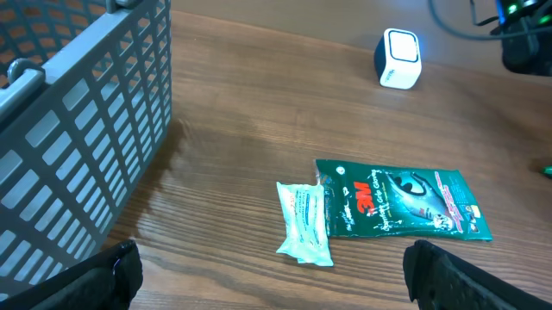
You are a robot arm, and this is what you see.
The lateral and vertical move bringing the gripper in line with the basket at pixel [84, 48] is 0.14 m left and 0.05 m up.
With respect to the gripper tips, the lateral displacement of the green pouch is 0.18 m right.
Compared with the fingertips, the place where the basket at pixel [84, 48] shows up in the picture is higher.
